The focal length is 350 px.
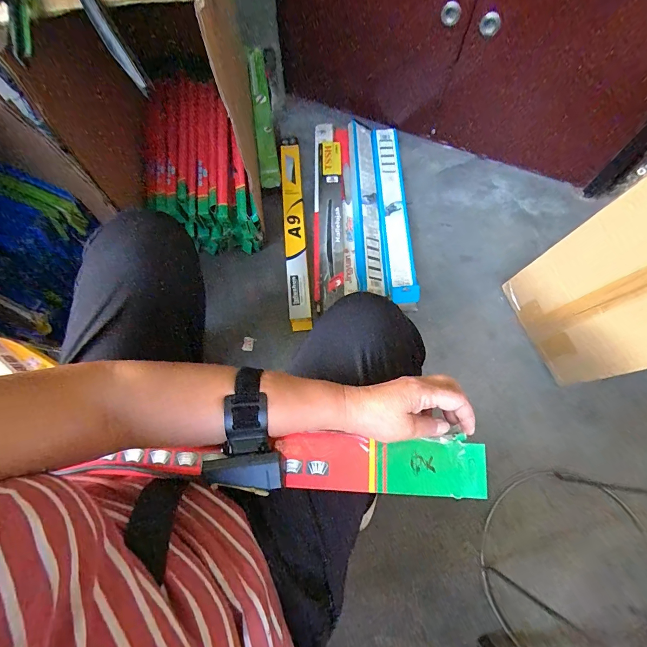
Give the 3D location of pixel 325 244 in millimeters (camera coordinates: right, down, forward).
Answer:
(6, -191, 855)

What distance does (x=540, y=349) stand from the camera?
2.515 feet

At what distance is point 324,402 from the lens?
32.2 centimetres

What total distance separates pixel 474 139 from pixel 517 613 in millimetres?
1127

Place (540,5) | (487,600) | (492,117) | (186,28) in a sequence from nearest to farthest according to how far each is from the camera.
(186,28) < (487,600) < (540,5) < (492,117)

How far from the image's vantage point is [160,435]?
0.286 m

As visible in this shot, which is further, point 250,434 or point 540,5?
point 540,5

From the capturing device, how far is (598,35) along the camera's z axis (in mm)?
796

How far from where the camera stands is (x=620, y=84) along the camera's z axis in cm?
86.2

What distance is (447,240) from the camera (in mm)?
898

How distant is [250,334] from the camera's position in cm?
83.2

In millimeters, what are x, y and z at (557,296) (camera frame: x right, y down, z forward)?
(465, -54, 705)

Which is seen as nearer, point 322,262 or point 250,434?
point 250,434

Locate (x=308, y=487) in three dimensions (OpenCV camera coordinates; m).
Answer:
(-0.014, 0.155, 0.335)

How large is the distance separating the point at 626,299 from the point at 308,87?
88.3cm

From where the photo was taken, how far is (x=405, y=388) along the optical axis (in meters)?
0.331

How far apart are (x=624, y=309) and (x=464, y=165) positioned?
1.895ft

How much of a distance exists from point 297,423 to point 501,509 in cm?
60.2

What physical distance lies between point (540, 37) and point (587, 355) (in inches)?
28.61

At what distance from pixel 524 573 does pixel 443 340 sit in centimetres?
46.5

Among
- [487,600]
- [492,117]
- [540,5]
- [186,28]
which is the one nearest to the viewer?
[186,28]

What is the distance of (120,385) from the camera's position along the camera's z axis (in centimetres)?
27.4

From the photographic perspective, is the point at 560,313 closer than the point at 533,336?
Yes
